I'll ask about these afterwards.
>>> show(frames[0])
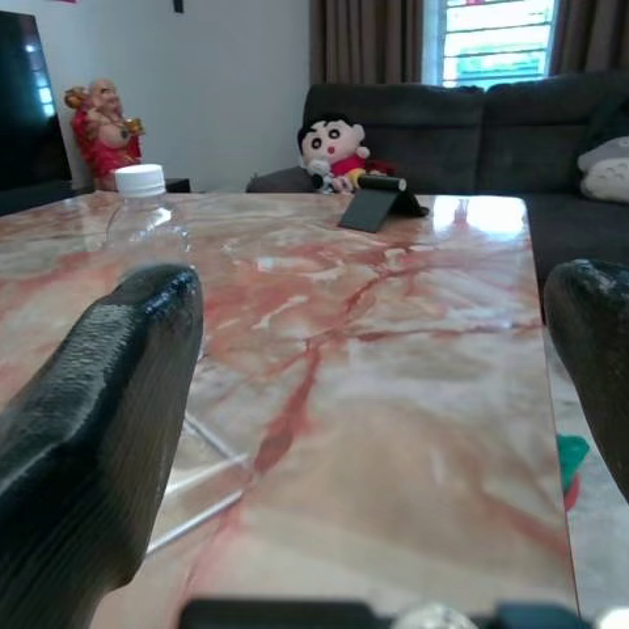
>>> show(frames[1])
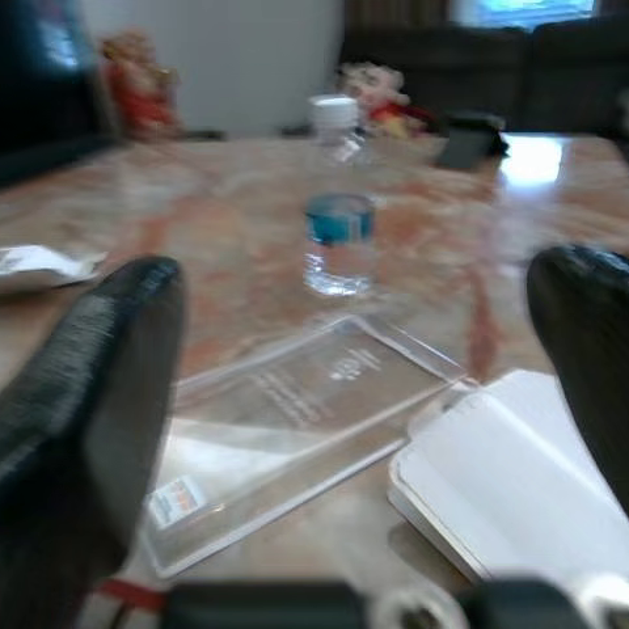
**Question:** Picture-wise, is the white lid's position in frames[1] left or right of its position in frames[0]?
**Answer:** right

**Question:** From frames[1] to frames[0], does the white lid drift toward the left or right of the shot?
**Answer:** left

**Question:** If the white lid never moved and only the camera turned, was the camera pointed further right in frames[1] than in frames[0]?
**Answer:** no

